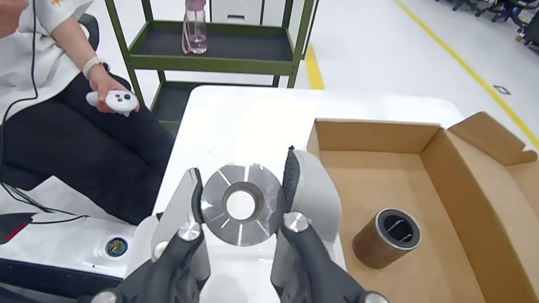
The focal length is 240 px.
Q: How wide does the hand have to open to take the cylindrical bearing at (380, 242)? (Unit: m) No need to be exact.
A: 0.05 meters.
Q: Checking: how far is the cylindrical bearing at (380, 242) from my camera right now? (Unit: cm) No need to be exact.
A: 26 centimeters.
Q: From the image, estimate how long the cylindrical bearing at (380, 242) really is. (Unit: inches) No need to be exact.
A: 3 inches.
